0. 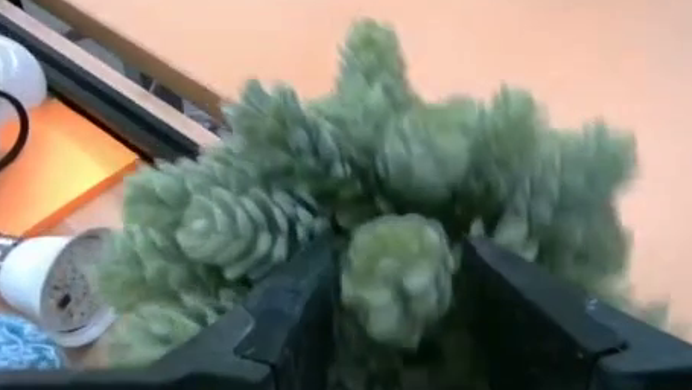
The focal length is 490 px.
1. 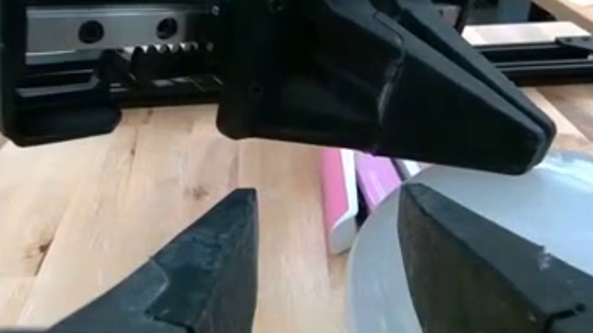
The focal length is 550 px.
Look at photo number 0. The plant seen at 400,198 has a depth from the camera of 0.108 meters.
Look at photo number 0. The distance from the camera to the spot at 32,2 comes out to 0.411 meters.
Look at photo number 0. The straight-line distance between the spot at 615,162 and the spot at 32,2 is 0.470 meters.
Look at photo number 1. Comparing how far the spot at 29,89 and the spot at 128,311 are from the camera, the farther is the spot at 29,89.
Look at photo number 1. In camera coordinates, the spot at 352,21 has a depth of 0.129 meters.
